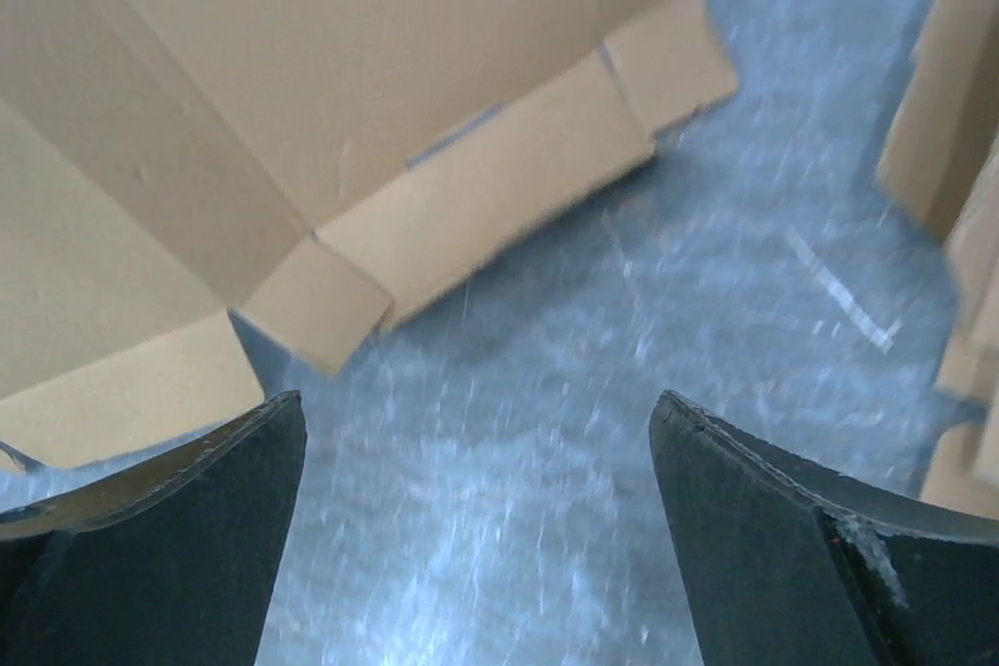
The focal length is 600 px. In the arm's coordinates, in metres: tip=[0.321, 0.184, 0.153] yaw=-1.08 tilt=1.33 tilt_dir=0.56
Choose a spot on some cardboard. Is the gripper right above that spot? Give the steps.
Cardboard: at (172, 169)
Spot straight below the gripper: (567, 496)
Error right in the picture ~ -0.144 m
Error up in the picture ~ 0.127 m
Picture right, in the arm's axes = (cos(yaw), sin(yaw)) = (cos(-1.08), sin(-1.08)) = (0.471, -0.882)
Picture up, in the arm's axes = (-sin(yaw), cos(yaw)) = (0.882, 0.471)
Move = error right * picture right + error up * picture up = -0.144 * (0.471, -0.882) + 0.127 * (0.882, 0.471) = (0.044, 0.187) m
Target = tip + move = (0.321, 0.184) + (0.044, 0.187) = (0.365, 0.371) m
Distance to move = sqrt(0.044**2 + 0.187**2) = 0.192 m
Lined up (within 0.02 m)? 0.192 >= 0.02, so no
